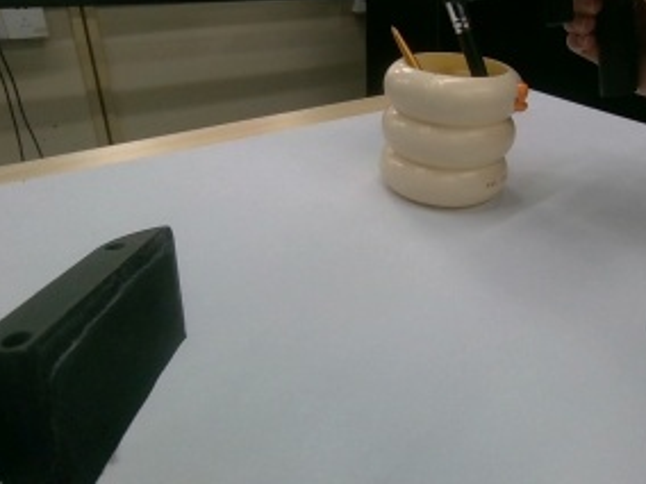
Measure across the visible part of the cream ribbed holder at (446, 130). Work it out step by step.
Actual size ≈ 9.3 cm
Edges: (386, 111), (509, 142)
Size in the image = sqrt((509 - 386)^2 + (142 - 111)^2) = 127 px
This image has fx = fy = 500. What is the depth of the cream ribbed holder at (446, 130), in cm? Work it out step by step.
Distance from the camera = focal length * actual size / size in the image = 500 * 9.3 / 127 = 36.6 cm
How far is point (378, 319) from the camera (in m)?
0.27
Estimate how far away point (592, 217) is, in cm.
37.6
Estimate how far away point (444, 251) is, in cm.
32.5
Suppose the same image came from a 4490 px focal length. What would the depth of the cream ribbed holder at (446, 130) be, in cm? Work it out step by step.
Distance from the camera = focal length * actual size / size in the image = 4490 * 9.3 / 127 = 328.8 cm
